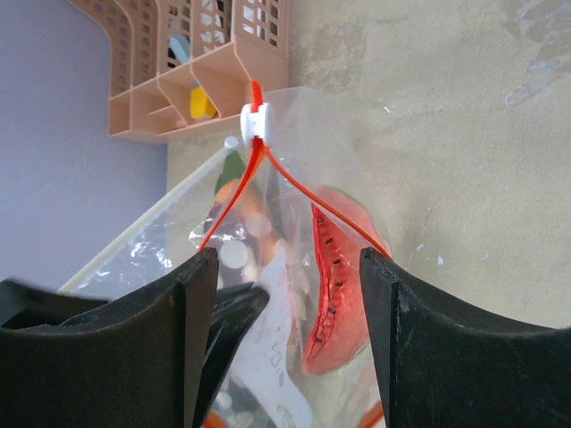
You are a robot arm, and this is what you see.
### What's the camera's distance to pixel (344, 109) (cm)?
approximately 38.6 cm

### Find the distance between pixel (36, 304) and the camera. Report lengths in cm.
approximately 11.4 cm

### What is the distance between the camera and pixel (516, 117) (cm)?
approximately 28.0 cm

